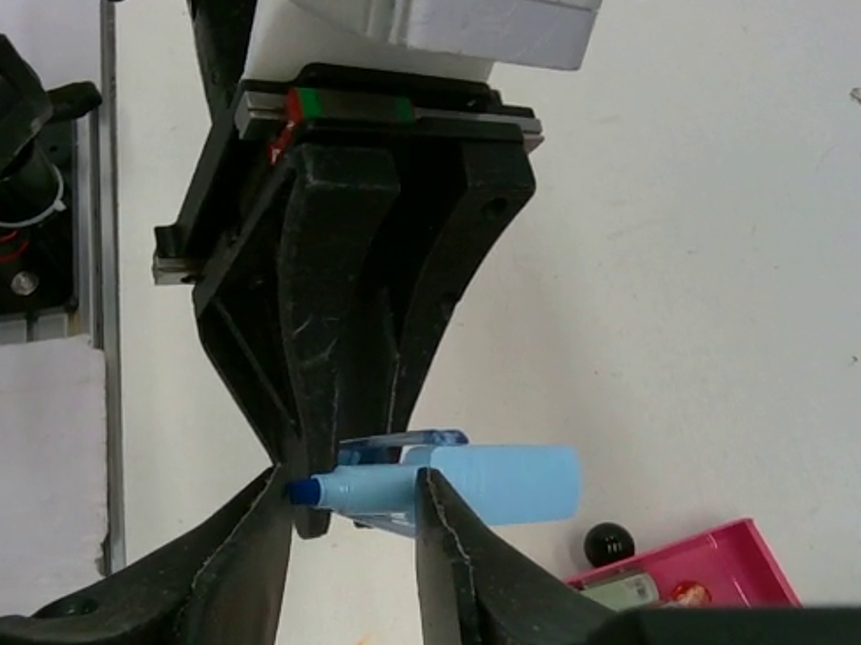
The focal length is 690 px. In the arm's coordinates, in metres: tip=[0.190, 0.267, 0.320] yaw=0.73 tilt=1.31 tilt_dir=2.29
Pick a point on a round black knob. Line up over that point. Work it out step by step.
Round black knob: at (610, 545)
Going straight down, the gripper lands at: (356, 635)
Error right in the image ≈ 0.152 m
Error up in the image ≈ 0.049 m
Image right, in the arm's axes = (cos(yaw), sin(yaw)) = (cos(0.73), sin(0.73)) = (0.745, 0.667)
Image up, in the arm's axes = (-sin(yaw), cos(yaw)) = (-0.667, 0.745)
Move = error right * image right + error up * image up = 0.152 * (0.745, 0.667) + 0.049 * (-0.667, 0.745) = (0.081, 0.138) m
New position = tip + move = (0.190, 0.267) + (0.081, 0.138) = (0.271, 0.405) m
Distance to move = sqrt(0.081^2 + 0.138^2) = 0.160 m
Lined up before moving (within 0.02 m)? 0.160 >= 0.02, so no
